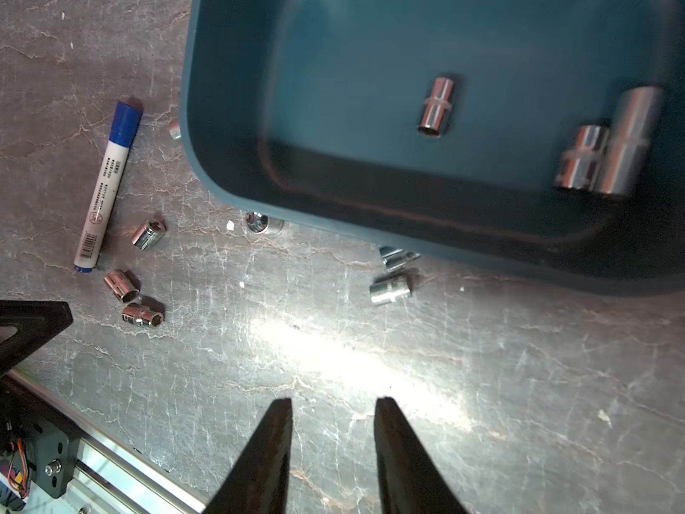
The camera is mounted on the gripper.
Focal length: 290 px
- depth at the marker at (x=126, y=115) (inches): 9
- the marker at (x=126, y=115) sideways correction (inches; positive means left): 7
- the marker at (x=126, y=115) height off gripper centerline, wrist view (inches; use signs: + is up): 3
